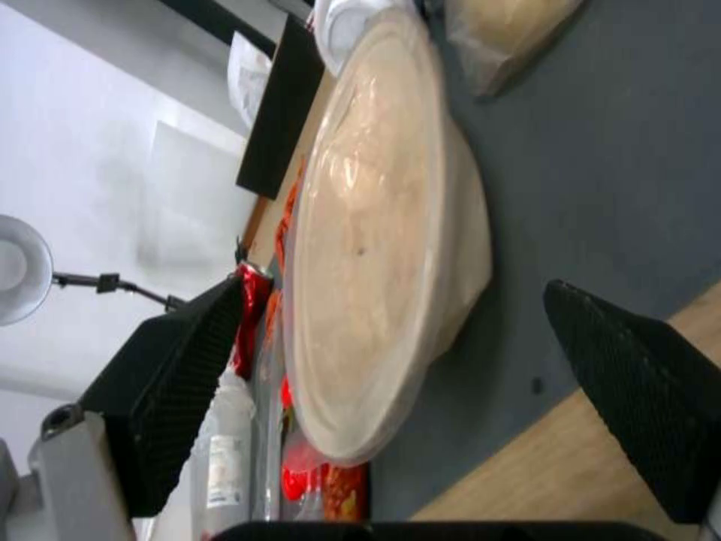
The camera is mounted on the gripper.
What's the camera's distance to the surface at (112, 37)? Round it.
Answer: approx. 69 centimetres
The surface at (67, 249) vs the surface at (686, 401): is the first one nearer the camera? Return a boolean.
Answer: false
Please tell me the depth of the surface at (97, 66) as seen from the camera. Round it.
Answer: approx. 65 centimetres
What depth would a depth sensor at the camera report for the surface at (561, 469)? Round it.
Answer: approx. 13 centimetres
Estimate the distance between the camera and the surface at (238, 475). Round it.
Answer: approx. 42 centimetres
